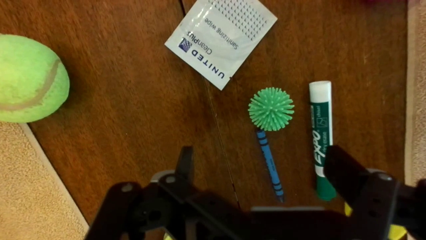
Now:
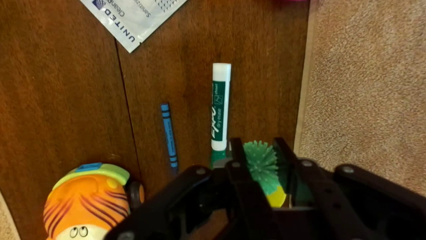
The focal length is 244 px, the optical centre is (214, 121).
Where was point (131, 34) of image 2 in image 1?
[220, 71]
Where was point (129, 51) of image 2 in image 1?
[220, 88]
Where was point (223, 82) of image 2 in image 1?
[326, 103]
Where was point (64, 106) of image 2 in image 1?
[158, 156]
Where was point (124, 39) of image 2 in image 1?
[213, 77]
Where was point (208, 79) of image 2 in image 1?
[304, 101]
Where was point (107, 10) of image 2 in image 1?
[194, 51]
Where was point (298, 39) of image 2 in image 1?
[397, 39]
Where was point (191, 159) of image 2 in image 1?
[293, 189]
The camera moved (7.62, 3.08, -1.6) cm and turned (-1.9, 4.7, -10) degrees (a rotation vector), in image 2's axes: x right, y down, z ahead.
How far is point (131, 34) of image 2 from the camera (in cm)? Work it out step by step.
Match in image 1: (220, 71)
Lens distortion: small
Without the rotation = (220, 71) rotated by (1.9, -4.7, 10) degrees = (209, 63)
Parallax in x = 209 − 131 = 78 px
Pixels from centre = 209 − 214 = -5 px
Depth = (focal length × move right − pixels from centre × move ahead) ÷ parallax = (244 × 7.62 − (-5) × (-1.6)) ÷ 78 = (1859.28 − 8) ÷ 78 = 1851.28 ÷ 78 = 23.7 cm
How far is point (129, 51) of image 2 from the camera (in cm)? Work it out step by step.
Match in image 1: (220, 88)
Lens distortion: small
Without the rotation = (220, 88) rotated by (1.9, -4.7, 10) degrees = (206, 80)
Parallax in x = 206 − 129 = 77 px
Pixels from centre = 206 − 214 = -8 px
Depth = (focal length × move right − pixels from centre × move ahead) ÷ parallax = (244 × 7.62 − (-8) × (-1.6)) ÷ 77 = (1859.28 − 12.8) ÷ 77 = 1846.48 ÷ 77 = 24.0 cm
